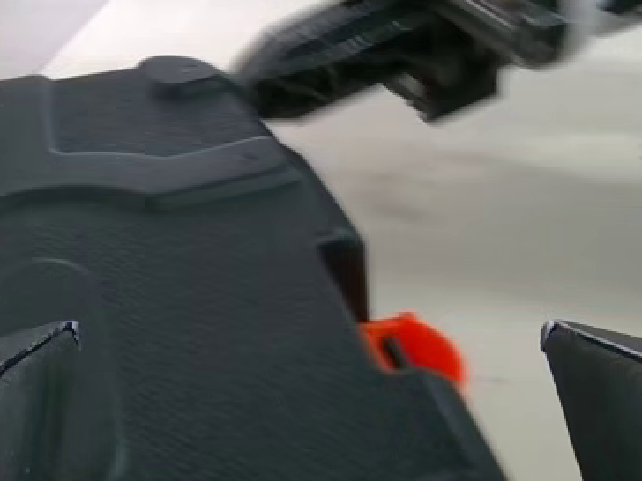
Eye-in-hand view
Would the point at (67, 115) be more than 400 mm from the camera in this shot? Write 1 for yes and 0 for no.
0
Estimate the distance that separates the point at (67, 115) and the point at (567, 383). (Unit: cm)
approx. 15.3 cm
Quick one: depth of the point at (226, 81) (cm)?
approx. 20.9 cm
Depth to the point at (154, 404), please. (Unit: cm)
approx. 11.8 cm
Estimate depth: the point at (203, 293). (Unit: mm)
approx. 141 mm
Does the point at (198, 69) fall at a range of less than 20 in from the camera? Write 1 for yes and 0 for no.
1
